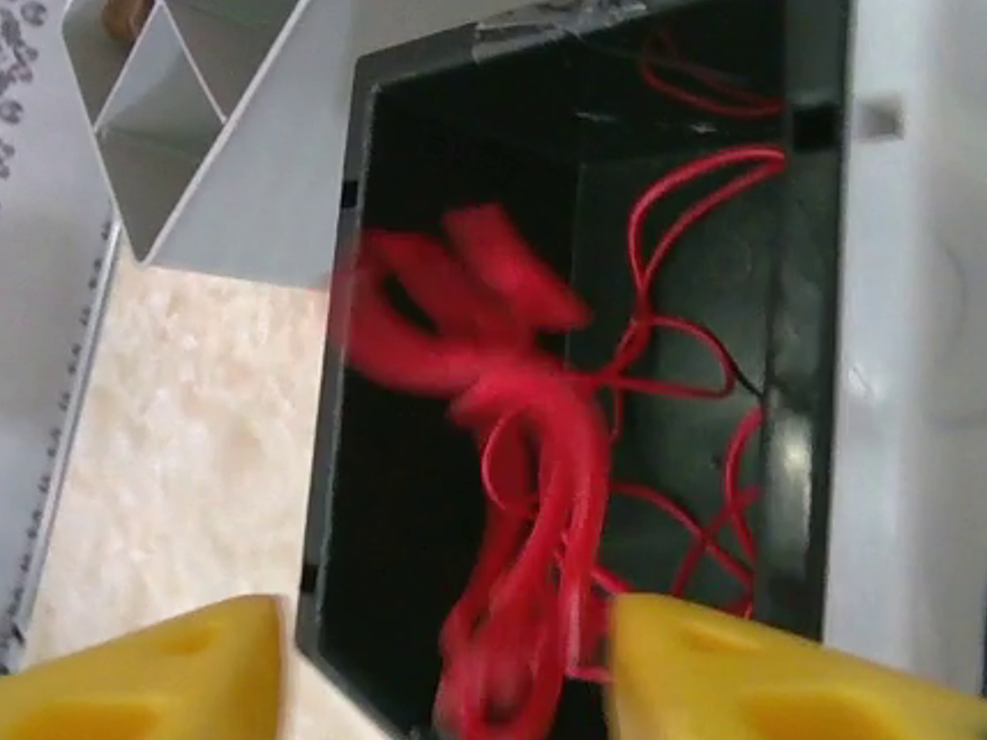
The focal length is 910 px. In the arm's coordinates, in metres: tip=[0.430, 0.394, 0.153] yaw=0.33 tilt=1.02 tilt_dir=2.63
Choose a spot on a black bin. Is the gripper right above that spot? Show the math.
Black bin: pixel (397, 427)
Where the gripper would land: (744, 603)
Error right in the image: about -0.094 m
Error up in the image: about 0.033 m
Image right, in the arm's axes = (cos(yaw), sin(yaw)) = (cos(0.33), sin(0.33)) = (0.946, 0.324)
Image up, in the arm's axes = (-sin(yaw), cos(yaw)) = (-0.324, 0.946)
Move = error right * image right + error up * image up = -0.094 * (0.946, 0.324) + 0.033 * (-0.324, 0.946) = (-0.100, 0.001) m
Target = tip + move = (0.430, 0.394) + (-0.100, 0.001) = (0.330, 0.395) m
Length of the move = sqrt((-0.100)^2 + 0.001^2) = 0.100 m
Lined up (within 0.02 m)? 0.100 >= 0.02, so no
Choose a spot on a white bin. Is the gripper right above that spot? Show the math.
White bin: pixel (951, 197)
Where the gripper would land: (744, 603)
Error right in the image: about 0.034 m
Error up in the image: about 0.055 m
Image right, in the arm's axes = (cos(yaw), sin(yaw)) = (cos(0.33), sin(0.33)) = (0.946, 0.324)
Image up, in the arm's axes = (-sin(yaw), cos(yaw)) = (-0.324, 0.946)
Move = error right * image right + error up * image up = 0.034 * (0.946, 0.324) + 0.055 * (-0.324, 0.946) = (0.014, 0.063) m
Target = tip + move = (0.430, 0.394) + (0.014, 0.063) = (0.444, 0.457) m
Length of the move = sqrt(0.014^2 + 0.063^2) = 0.065 m
Lined up (within 0.02 m)? 0.065 >= 0.02, so no
